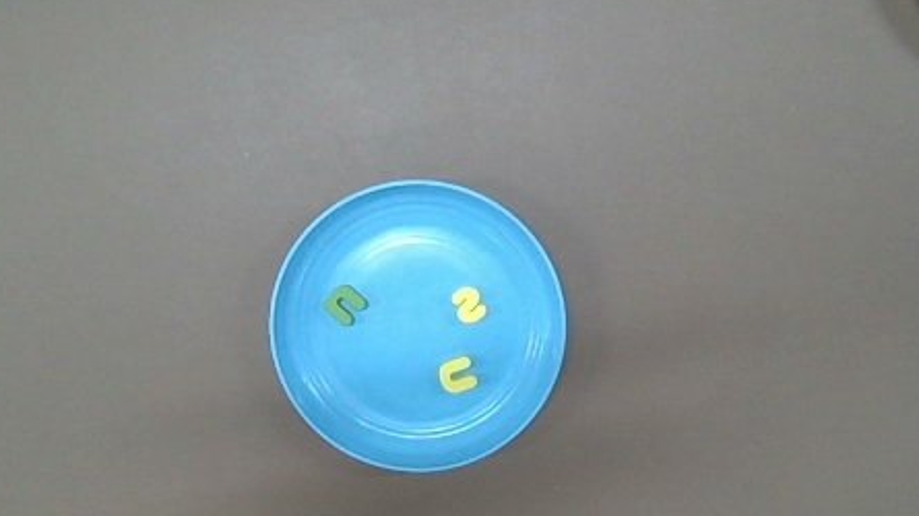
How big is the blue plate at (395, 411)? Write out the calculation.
Physical size ≈ 19.8 cm
Edge pixels: (269, 326), (566, 326)
Apparent size = 566 − 269 = 297 px
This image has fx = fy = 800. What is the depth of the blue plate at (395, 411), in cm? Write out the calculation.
Distance = focal length × physical size / apparent size = 800 × 19.8 / 297 = 53.3 cm
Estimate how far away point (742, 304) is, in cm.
56.2
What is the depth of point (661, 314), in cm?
56.1
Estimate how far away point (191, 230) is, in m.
0.55
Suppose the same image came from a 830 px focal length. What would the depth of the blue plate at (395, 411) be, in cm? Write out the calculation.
Distance = focal length × physical size / apparent size = 830 × 19.8 / 297 = 55.3 cm
